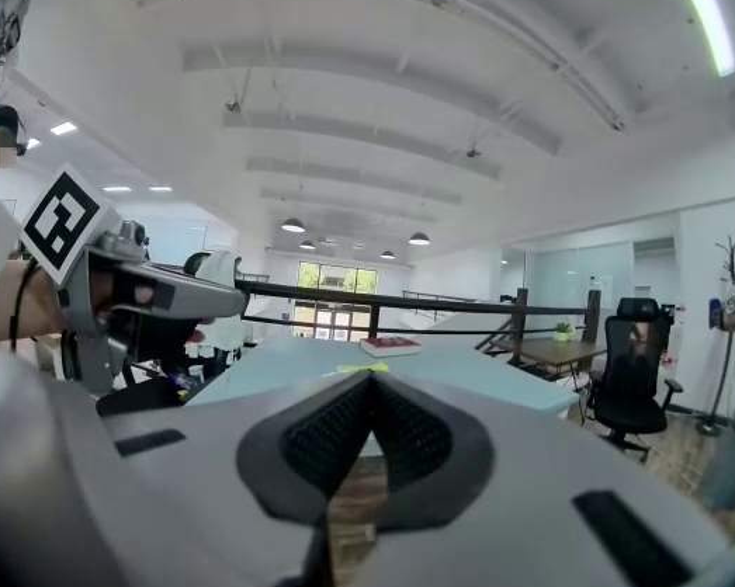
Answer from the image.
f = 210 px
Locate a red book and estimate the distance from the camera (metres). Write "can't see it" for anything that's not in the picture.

391,348, 1.00 meters

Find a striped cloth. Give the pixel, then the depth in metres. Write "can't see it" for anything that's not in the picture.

can't see it

